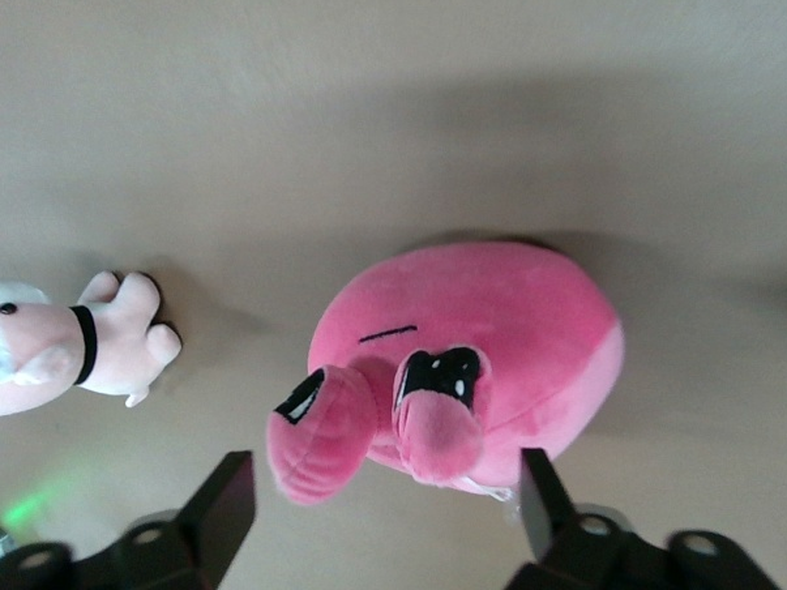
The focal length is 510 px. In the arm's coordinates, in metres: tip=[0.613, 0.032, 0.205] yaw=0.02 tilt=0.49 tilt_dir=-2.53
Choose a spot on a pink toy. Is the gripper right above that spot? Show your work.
Pink toy: at (460, 355)
Where the gripper would land: (432, 397)
Offset right in the image ≈ 0.002 m
Offset up in the image ≈ 0.006 m
Image right, in the arm's axes = (cos(yaw), sin(yaw)) = (cos(0.02), sin(0.02)) = (1.000, 0.020)
Image up, in the arm's axes = (-sin(yaw), cos(yaw)) = (-0.020, 1.000)
Move = offset right × image right + offset up × image up = 0.002 × (1.000, 0.020) + 0.006 × (-0.020, 1.000) = (0.002, 0.006) m
New position = tip + move = (0.613, 0.032) + (0.002, 0.006) = (0.615, 0.038) m
Distance to move = √(0.002² + 0.006²) = 0.006 m
Lined up (within 0.02 m)? 0.006 < 0.02, so yes
